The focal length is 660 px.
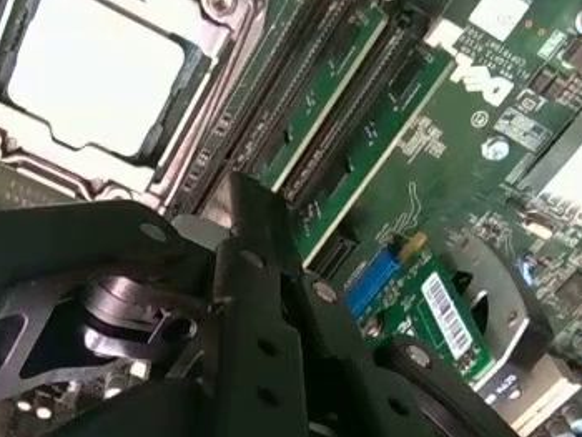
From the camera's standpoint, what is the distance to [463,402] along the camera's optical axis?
0.118 meters

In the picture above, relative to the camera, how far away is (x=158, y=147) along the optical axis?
207 millimetres

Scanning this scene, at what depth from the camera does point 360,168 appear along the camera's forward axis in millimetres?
192

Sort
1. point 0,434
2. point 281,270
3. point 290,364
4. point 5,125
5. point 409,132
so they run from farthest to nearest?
point 0,434 > point 409,132 > point 5,125 > point 281,270 > point 290,364

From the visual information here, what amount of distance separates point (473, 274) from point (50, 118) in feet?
0.439

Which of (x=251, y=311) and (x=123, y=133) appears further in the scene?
(x=123, y=133)

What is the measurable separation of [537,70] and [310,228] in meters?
0.083

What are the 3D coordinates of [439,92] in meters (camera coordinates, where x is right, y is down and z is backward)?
(0.045, -0.039, -0.211)

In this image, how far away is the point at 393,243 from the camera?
0.235 m

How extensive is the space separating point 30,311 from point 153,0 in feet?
0.382

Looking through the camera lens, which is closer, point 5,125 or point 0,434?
point 5,125

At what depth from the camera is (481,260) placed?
0.647 feet

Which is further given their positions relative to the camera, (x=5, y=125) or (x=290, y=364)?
(x=5, y=125)

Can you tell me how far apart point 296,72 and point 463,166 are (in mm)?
65

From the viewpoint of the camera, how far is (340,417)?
0.101 meters

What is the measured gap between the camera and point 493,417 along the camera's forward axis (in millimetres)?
119

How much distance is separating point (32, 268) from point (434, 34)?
13.0 cm

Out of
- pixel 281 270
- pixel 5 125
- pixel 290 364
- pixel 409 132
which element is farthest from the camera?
pixel 409 132

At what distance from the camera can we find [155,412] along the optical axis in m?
0.082

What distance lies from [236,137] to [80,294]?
108 millimetres

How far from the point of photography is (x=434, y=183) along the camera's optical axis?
0.226 metres

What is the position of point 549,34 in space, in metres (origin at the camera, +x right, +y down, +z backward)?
(0.075, -0.054, -0.206)

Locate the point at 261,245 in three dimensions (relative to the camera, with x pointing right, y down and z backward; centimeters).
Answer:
(-0.6, 0.6, -13.7)
